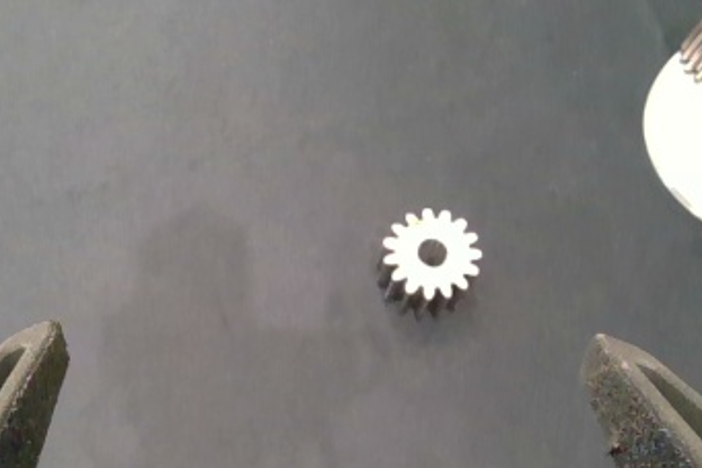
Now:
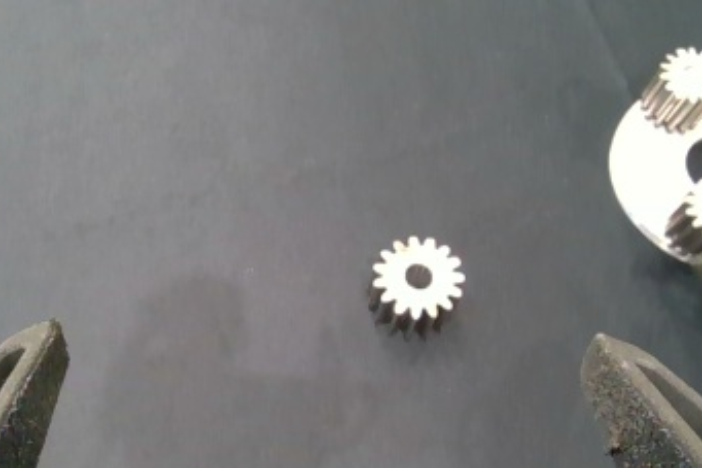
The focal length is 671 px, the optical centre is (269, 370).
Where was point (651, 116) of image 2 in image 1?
[691, 70]
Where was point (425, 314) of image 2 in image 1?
[438, 294]
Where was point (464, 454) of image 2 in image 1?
[476, 441]
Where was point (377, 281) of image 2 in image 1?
[388, 257]
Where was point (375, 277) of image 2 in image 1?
[386, 253]
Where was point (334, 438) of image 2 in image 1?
[340, 423]
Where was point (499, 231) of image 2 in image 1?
[520, 199]
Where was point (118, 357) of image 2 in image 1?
[112, 336]
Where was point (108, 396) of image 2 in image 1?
[102, 378]
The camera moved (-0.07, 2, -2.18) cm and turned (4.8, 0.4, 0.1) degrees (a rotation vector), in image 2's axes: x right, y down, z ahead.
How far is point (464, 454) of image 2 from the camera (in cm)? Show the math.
In image 1: (476, 441)
Lens distortion: small
Without the rotation = (476, 441) rotated by (-4.8, -0.4, -0.1) degrees = (474, 498)
Shift in y = 498 - 454 = 44 px
Pixels from centre = 498 - 370 = 128 px
Depth = (focal length * move down - pixels from centre * move ahead) / shift = (671 * 2 - 128 * (-2.18)) / 44 = (1342 - (-279.04)) / 44 = 1621.04 / 44 = 36.8 cm
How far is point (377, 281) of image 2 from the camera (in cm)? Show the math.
In image 1: (388, 257)
Lens distortion: small
Without the rotation = (388, 257) rotated by (-4.8, -0.4, -0.1) degrees = (382, 314)
Shift in y = 314 - 281 = 33 px
Pixels from centre = 314 - 370 = -56 px
Depth = (focal length * move down - pixels from centre * move ahead) / shift = (671 * 2 - (-56) * (-2.18)) / 33 = (1342 - 122.08) / 33 = 1219.92 / 33 = 37.0 cm
